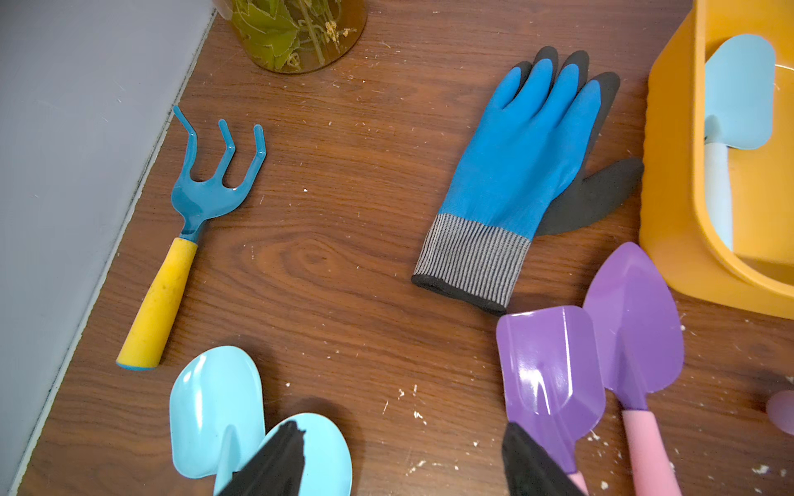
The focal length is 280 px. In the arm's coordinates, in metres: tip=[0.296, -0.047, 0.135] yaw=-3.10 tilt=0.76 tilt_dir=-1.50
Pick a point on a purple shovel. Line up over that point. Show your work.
Purple shovel: pixel (555, 400)
Spot straight below the gripper: (401, 385)
Gap right in the image ≈ 0.109 m
Gap up in the image ≈ -0.008 m
Image right, in the arm's axes = (cos(yaw), sin(yaw)) = (cos(-3.10), sin(-3.10)) = (-0.999, -0.042)
Image up, in the arm's axes = (-sin(yaw), cos(yaw)) = (0.042, -0.999)
Move = gap right × image right + gap up × image up = 0.109 × (-0.999, -0.042) + (-0.008) × (0.042, -0.999) = (-0.109, 0.003) m
Target = tip + move = (0.296, -0.047) + (-0.109, 0.003) = (0.187, -0.044) m
Distance to move = √((-0.109)² + 0.003²) = 0.109 m
Lined up before moving (within 0.02 m)? 0.109 ≥ 0.02, so no
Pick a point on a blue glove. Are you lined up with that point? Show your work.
Blue glove: pixel (525, 156)
Spot straight below the gripper: (401, 385)
Gap right in the image ≈ 0.107 m
Gap up in the image ≈ 0.173 m
Image right, in the arm's axes = (cos(yaw), sin(yaw)) = (cos(-3.10), sin(-3.10)) = (-0.999, -0.042)
Image up, in the arm's axes = (-sin(yaw), cos(yaw)) = (0.042, -0.999)
Move = gap right × image right + gap up × image up = 0.107 × (-0.999, -0.042) + 0.173 × (0.042, -0.999) = (-0.100, -0.177) m
Target = tip + move = (0.296, -0.047) + (-0.100, -0.177) = (0.196, -0.224) m
Distance to move = √((-0.100)² + (-0.177)²) = 0.203 m
Lined up (within 0.02 m)? 0.203 ≥ 0.02, so no
